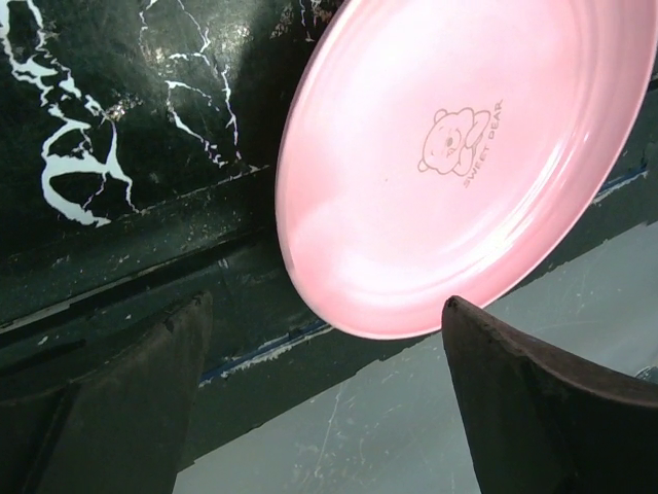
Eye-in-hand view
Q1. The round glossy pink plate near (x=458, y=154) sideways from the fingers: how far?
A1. Roughly 64mm right.

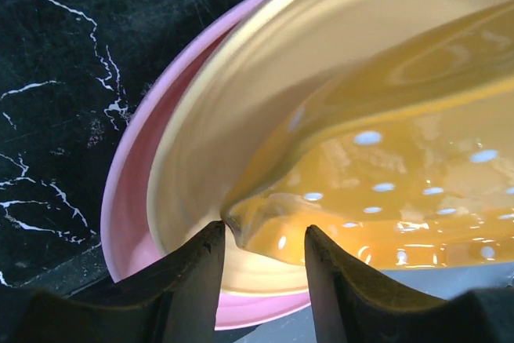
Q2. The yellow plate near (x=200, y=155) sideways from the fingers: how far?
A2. Roughly 24mm left.

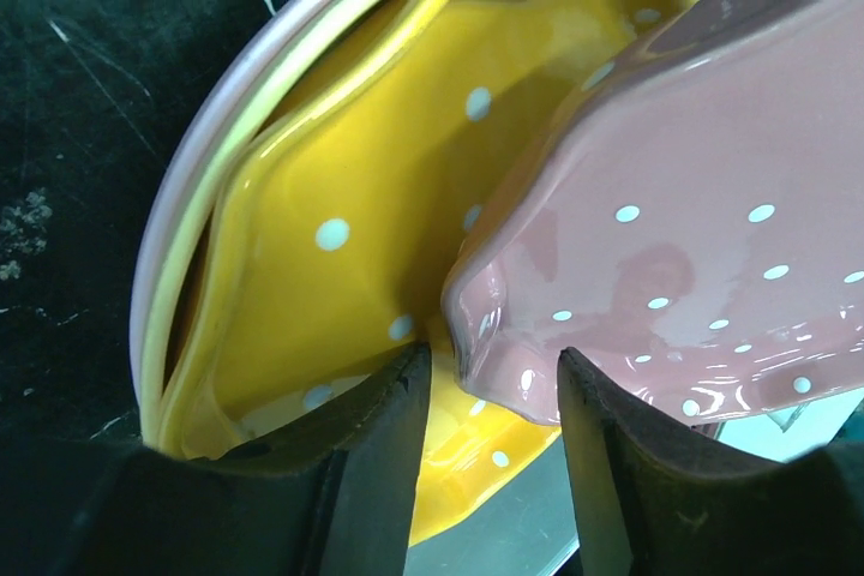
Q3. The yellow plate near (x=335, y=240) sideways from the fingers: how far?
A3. Roughly 31mm left.

